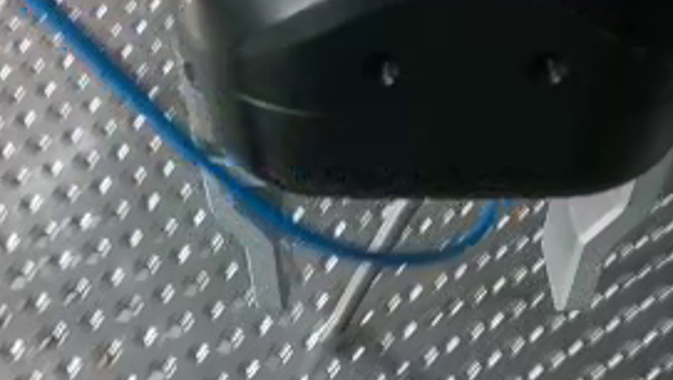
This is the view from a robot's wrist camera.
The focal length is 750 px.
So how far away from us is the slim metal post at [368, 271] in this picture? 278 mm.
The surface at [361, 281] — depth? 280 mm.
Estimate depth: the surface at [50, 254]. 290 mm.
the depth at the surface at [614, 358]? 340 mm.
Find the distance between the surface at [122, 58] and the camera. 366 mm.
